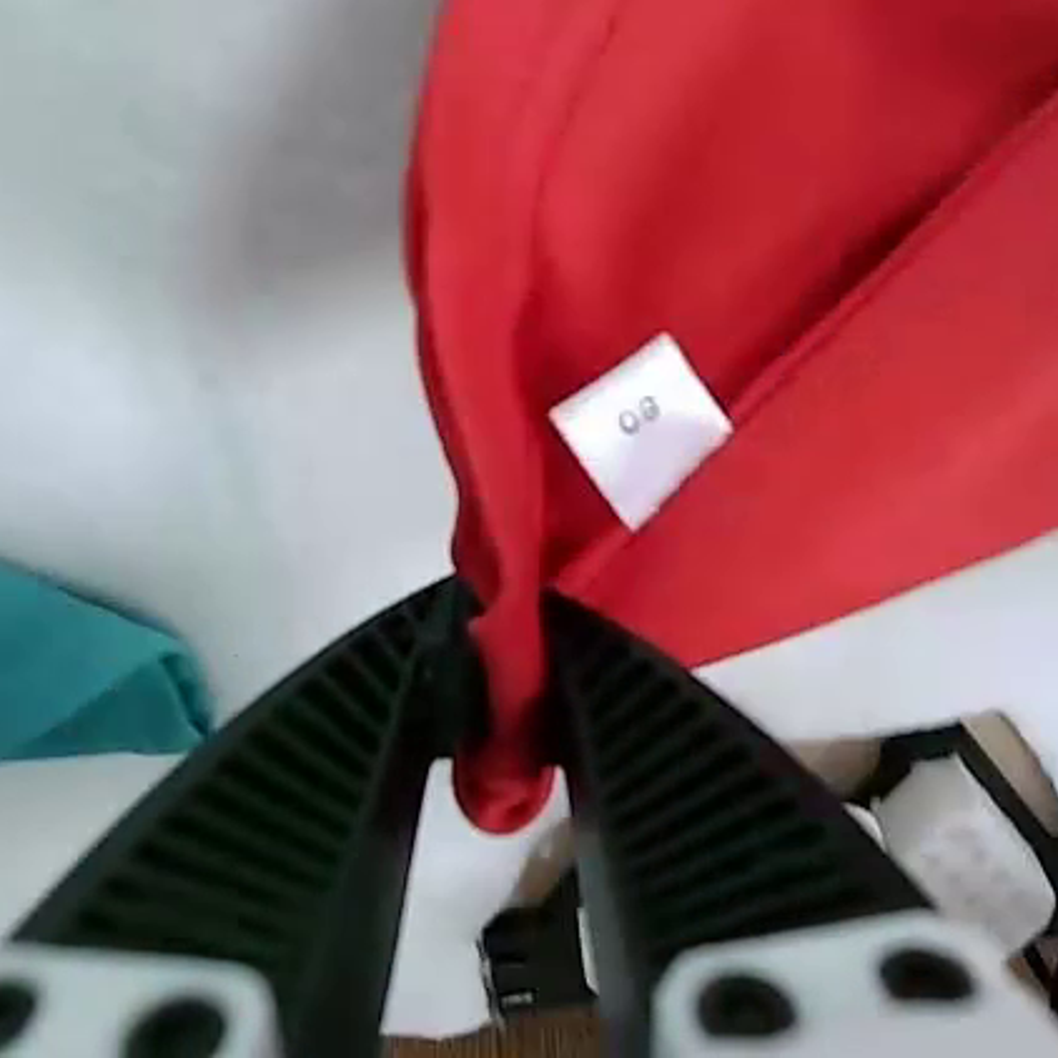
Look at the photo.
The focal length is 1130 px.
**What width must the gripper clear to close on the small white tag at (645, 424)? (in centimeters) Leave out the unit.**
2.2

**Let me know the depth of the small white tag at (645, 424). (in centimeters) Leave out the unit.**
16.5

